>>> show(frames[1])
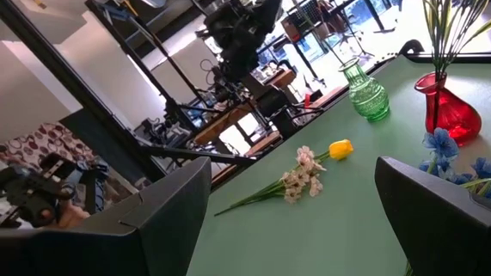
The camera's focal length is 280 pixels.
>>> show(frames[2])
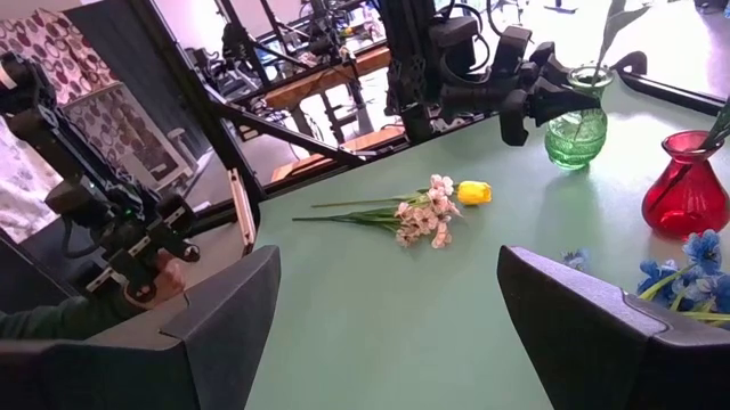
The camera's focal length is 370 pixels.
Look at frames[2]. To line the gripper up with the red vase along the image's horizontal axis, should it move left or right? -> Right
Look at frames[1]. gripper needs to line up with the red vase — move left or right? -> Right
